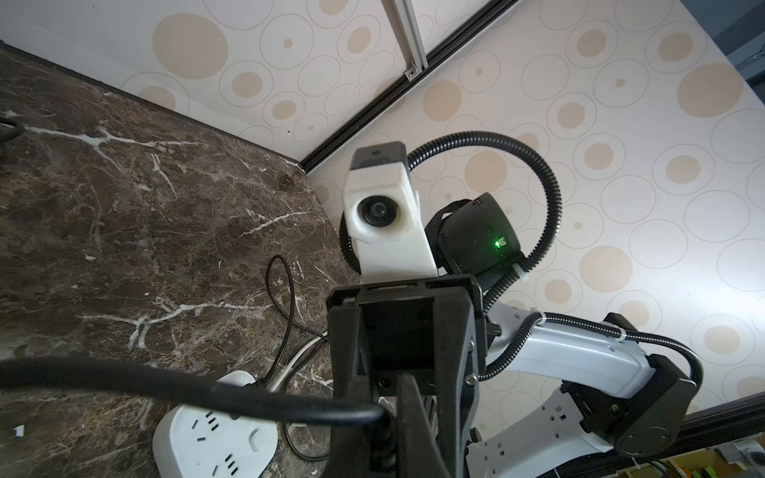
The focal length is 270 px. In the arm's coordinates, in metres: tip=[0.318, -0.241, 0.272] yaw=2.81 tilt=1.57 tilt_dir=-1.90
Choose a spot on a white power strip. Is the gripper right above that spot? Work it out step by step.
White power strip: pixel (203, 443)
Going straight down, the gripper lands: below the image
Error right in the image ≈ 0.047 m
Error up in the image ≈ 0.073 m
Image right, in the arm's axes = (cos(yaw), sin(yaw)) = (cos(2.81), sin(2.81)) = (-0.946, 0.326)
Image up, in the arm's axes = (-sin(yaw), cos(yaw)) = (-0.326, -0.946)
Move = error right · image right + error up · image up = 0.047 · (-0.946, 0.326) + 0.073 · (-0.326, -0.946) = (-0.068, -0.054) m
Goal = tip + move = (0.318, -0.241) + (-0.068, -0.054) = (0.250, -0.295) m
Distance to move = √((-0.068)² + (-0.054)²) = 0.087 m
Lined up (within 0.02 m)? 0.087 ≥ 0.02, so no
